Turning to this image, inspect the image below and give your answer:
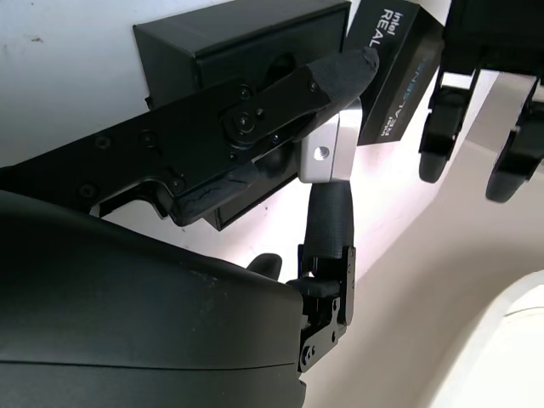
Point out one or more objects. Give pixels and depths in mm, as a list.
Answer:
- open black box (230, 43): 116 mm
- lettered lid (395, 69): 217 mm

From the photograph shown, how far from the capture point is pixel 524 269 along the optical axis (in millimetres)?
800

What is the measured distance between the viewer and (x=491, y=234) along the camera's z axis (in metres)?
0.833

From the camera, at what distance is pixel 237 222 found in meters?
0.246

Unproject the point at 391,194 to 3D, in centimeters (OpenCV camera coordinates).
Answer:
(18.3, -1.7, 54.5)

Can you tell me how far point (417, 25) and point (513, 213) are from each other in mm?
788

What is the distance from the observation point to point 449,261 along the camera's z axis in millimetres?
871

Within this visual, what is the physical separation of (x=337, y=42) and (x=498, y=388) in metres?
0.836

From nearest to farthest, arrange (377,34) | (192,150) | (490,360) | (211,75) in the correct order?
(192,150) < (211,75) < (377,34) < (490,360)

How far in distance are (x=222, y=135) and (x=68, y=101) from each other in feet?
0.245

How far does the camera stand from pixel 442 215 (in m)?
0.872

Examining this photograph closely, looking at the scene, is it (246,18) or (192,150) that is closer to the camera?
(192,150)

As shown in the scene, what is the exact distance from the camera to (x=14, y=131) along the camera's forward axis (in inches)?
4.52

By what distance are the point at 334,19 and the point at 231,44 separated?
5.8 cm

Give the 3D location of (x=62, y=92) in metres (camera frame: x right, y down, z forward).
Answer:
(-0.078, -0.040, 0.119)

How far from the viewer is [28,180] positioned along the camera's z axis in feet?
0.217

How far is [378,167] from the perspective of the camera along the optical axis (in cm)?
42.5

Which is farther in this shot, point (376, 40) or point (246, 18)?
point (376, 40)
